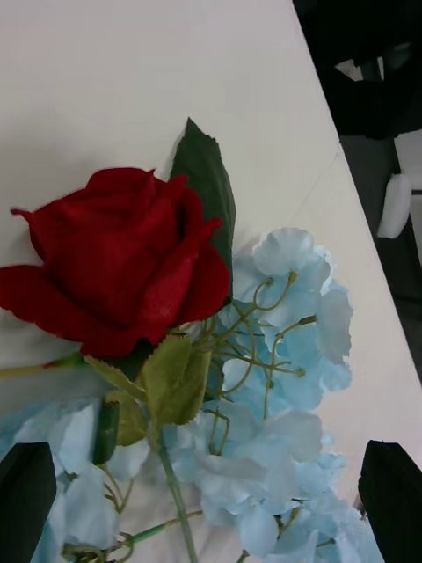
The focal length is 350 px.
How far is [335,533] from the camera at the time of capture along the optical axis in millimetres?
234

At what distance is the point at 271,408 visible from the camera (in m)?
0.201

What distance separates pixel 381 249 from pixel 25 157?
2246 mm

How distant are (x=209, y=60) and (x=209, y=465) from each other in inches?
9.02

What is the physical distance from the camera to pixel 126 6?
0.162 m

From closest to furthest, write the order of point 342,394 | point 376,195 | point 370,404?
1. point 342,394
2. point 370,404
3. point 376,195

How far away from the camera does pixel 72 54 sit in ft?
0.496

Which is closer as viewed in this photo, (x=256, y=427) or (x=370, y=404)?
(x=256, y=427)

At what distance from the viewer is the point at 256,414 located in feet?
0.644

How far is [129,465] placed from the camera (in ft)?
0.569

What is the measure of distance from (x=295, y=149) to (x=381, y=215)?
78.34 inches

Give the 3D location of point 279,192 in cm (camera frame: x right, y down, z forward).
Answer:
(5.3, -6.8, 26.3)

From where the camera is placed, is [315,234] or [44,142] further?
[315,234]

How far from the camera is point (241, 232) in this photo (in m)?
0.244

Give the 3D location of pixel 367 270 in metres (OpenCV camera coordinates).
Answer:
(0.182, -0.013, 0.395)

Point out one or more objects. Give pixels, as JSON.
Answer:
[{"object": "red rose", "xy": [119, 254]}]

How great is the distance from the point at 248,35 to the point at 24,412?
0.818 feet

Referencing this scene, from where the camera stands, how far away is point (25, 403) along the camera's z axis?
0.167m
